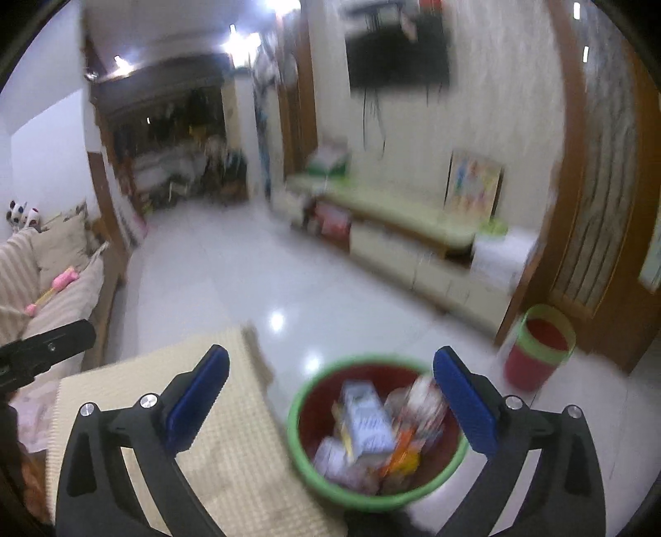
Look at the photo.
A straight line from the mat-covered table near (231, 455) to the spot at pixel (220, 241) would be 2.00 m long.
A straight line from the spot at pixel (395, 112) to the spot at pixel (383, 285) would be 1.07 m long.
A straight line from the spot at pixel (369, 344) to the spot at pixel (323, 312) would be 0.29 m long.
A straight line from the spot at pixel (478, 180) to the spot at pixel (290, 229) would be 1.50 m long.
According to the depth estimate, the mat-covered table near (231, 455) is 0.28 m from the camera.
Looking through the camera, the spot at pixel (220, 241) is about 2.02 m away.
